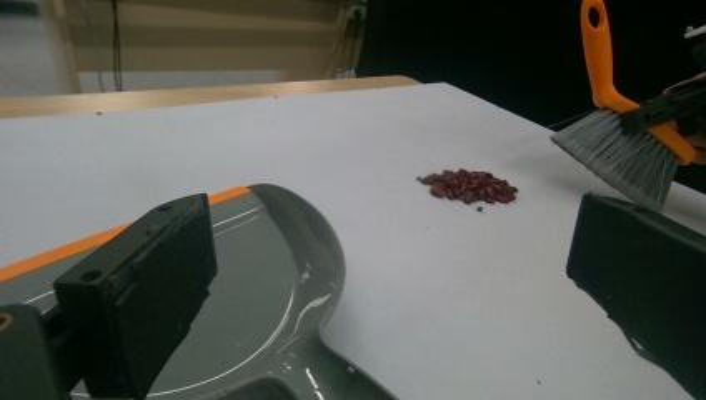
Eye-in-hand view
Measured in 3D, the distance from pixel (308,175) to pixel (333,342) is 17.0 centimetres.
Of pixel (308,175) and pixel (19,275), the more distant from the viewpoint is pixel (308,175).
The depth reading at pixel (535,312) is 24.4 centimetres.
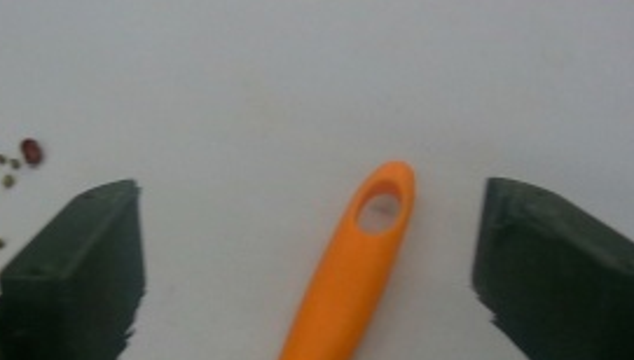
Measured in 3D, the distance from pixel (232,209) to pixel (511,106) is 13.1 centimetres.
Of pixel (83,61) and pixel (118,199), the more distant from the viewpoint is pixel (83,61).
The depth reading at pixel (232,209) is 21.1 centimetres.
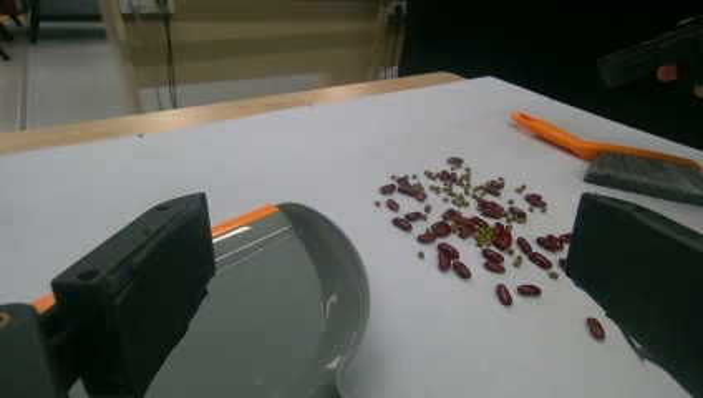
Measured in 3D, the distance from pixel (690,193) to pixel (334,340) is 38.6 centimetres.
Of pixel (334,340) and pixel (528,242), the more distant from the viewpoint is pixel (528,242).
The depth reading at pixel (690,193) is 34.8 centimetres.
